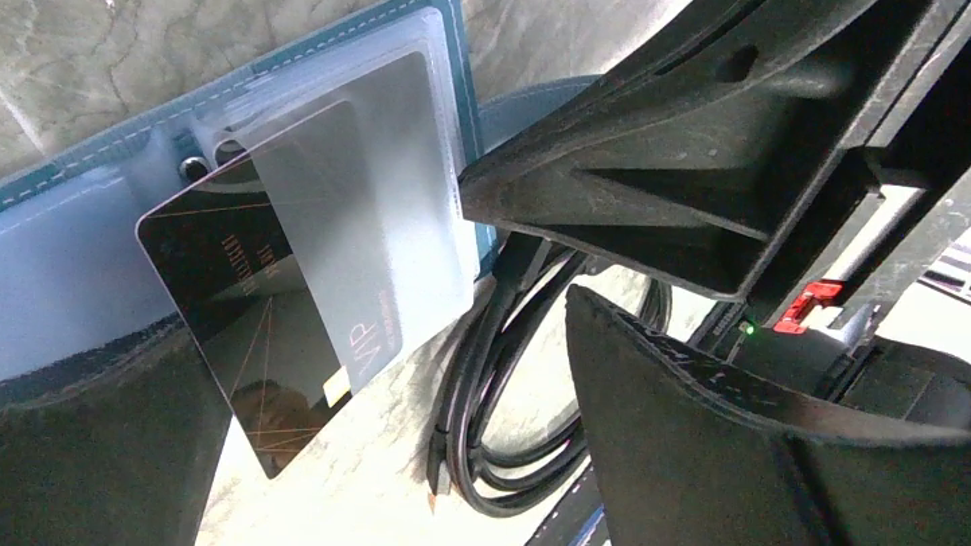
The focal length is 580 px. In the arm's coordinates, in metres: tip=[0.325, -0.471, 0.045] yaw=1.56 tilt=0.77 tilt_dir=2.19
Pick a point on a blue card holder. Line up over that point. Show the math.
Blue card holder: at (8, 280)
Spot straight below the gripper: (379, 275)
Error right in the image ≈ -0.078 m
Error up in the image ≈ 0.023 m
Image right, in the arm's axes = (cos(yaw), sin(yaw)) = (cos(1.56), sin(1.56)) = (0.011, 1.000)
Image up, in the arm's axes = (-sin(yaw), cos(yaw)) = (-1.000, 0.011)
Move = error right × image right + error up × image up = -0.078 × (0.011, 1.000) + 0.023 × (-1.000, 0.011) = (-0.024, -0.078) m
Goal = tip + move = (0.325, -0.471) + (-0.024, -0.078) = (0.301, -0.549) m
Distance to move = √((-0.024)² + (-0.078)²) = 0.082 m
Lined up to begin with (within 0.02 m)? 0.082 ≥ 0.02, so no
